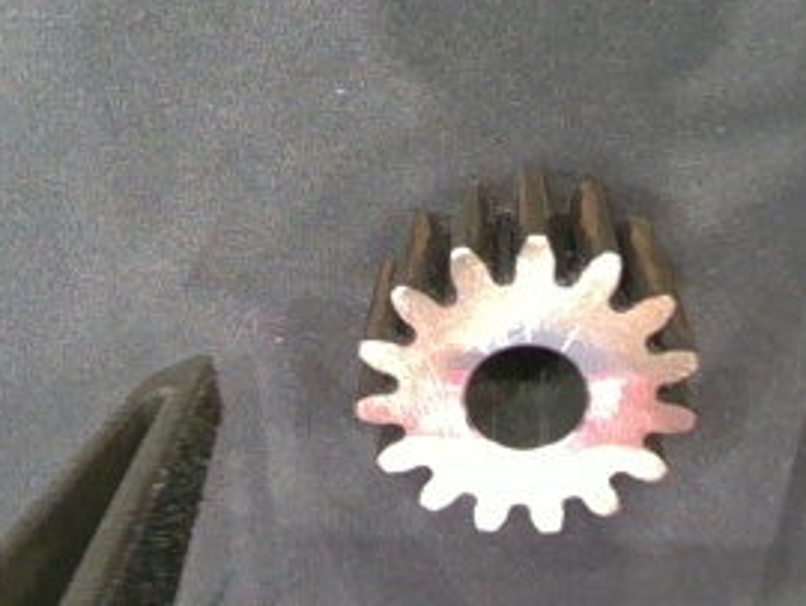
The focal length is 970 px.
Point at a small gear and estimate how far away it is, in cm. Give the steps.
Location: (538, 305)
Edges: (360, 415), (675, 303)
Size in the image = √((675 - 360)² + (415 - 303)²) = 334 px
Actual size ≈ 4.1 cm
Depth = focal length · actual size / size in the image = 970 · 4.1 / 334 = 11.9 cm
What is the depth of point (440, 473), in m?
0.126
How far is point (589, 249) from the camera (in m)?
0.114
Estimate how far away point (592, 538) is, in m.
0.161
